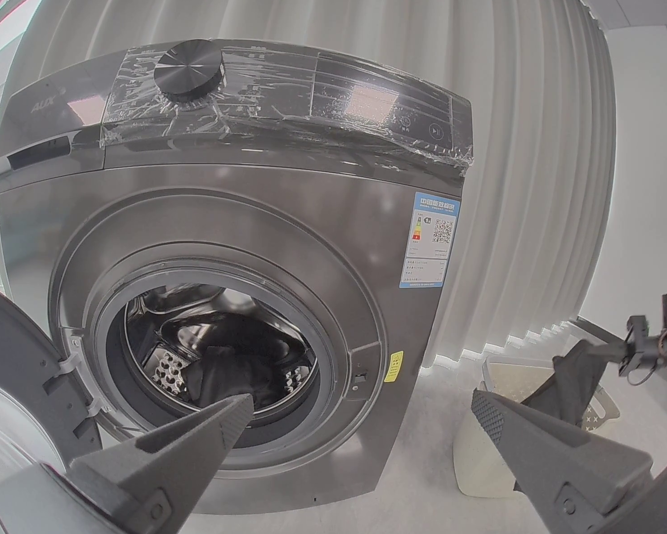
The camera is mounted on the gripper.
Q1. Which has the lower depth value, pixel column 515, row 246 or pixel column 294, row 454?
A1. pixel column 294, row 454

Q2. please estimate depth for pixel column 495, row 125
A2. 66.7 cm

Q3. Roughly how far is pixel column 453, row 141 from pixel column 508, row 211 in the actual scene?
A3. 84.8 cm

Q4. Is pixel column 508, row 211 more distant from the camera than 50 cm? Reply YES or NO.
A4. YES

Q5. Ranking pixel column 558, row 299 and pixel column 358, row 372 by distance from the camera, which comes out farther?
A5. pixel column 558, row 299

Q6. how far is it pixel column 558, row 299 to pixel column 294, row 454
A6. 179.1 cm

